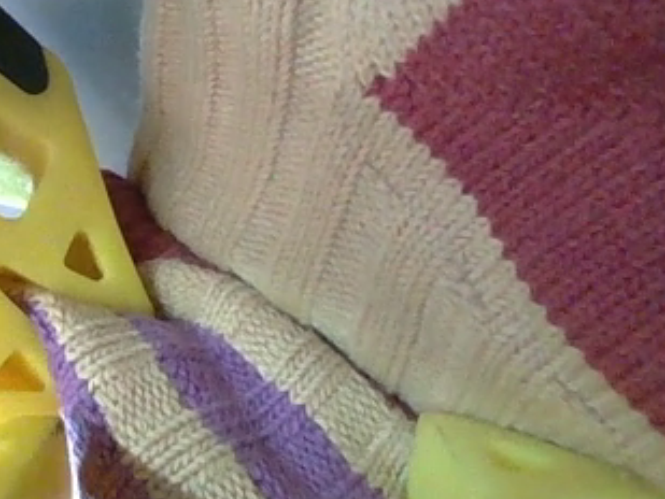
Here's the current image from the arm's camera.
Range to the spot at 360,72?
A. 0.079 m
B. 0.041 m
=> A
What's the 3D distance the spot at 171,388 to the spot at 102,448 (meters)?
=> 0.009 m
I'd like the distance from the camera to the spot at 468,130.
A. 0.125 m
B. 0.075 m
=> B
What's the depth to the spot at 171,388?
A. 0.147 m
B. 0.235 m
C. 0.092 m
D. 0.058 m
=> C
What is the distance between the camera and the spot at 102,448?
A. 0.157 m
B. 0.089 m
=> B
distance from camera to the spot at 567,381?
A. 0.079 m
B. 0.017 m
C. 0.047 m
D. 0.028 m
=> A
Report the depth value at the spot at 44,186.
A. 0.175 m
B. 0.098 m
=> B
